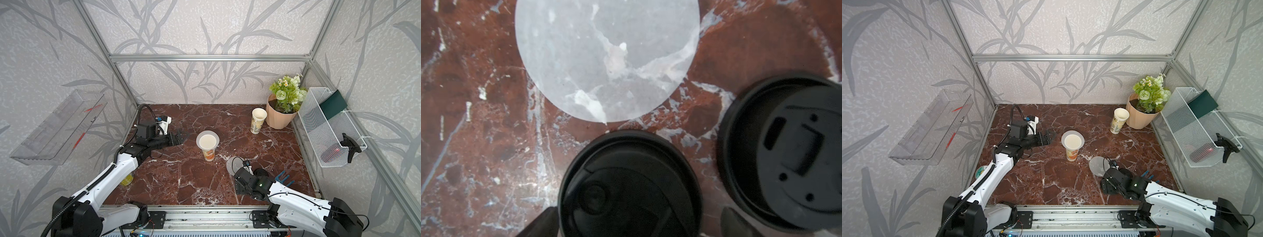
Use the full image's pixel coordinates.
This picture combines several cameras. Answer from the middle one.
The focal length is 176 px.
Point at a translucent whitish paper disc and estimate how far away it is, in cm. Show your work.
Pixel: (607, 38)
Edges: (516, 39), (699, 39)
Size in pixels = 699 − 516 = 183 px
Actual size ≈ 12.2 cm
Distance from the camera = focal length × actual size ÷ size in pixels = 176 × 12.2 ÷ 183 = 11.7 cm
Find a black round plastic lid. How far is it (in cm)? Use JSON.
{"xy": [629, 195], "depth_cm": 10.0}
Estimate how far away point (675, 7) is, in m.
0.115
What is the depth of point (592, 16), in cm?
11.7
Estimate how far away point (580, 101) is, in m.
0.116
